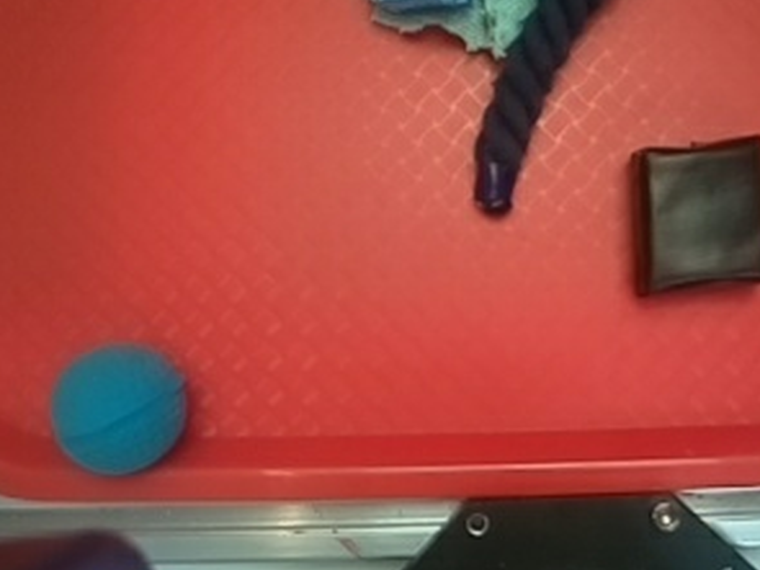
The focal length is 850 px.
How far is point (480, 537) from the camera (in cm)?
25.5
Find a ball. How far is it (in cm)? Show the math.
Position in the image: (122, 406)
Opposite edges: (52, 410), (186, 410)
Size in pixels = 186 - 52 = 134 px
Physical size: about 3.7 cm
Depth = focal length * physical size / size in pixels = 850 * 3.7 / 134 = 23.5 cm
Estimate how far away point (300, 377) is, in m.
0.277
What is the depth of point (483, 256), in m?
0.280
